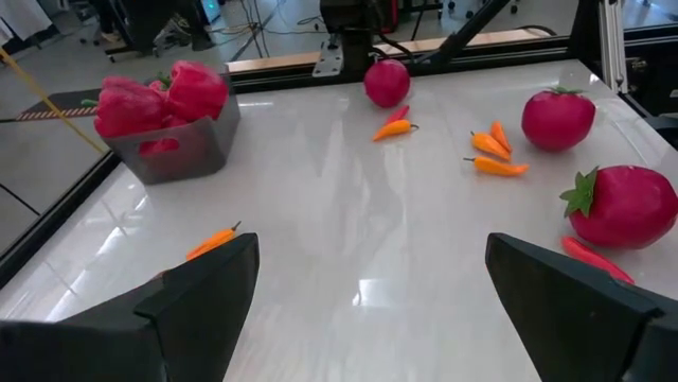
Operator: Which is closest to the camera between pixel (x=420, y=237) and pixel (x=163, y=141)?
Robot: pixel (x=420, y=237)
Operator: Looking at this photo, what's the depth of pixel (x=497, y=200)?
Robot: around 14 inches
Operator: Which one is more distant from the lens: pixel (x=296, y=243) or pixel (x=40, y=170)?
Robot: pixel (x=40, y=170)
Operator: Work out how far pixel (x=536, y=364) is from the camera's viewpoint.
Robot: around 3 inches
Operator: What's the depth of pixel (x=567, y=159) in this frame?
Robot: around 15 inches
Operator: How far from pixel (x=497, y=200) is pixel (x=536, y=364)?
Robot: around 12 inches
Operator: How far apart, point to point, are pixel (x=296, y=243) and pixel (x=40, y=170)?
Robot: around 119 inches
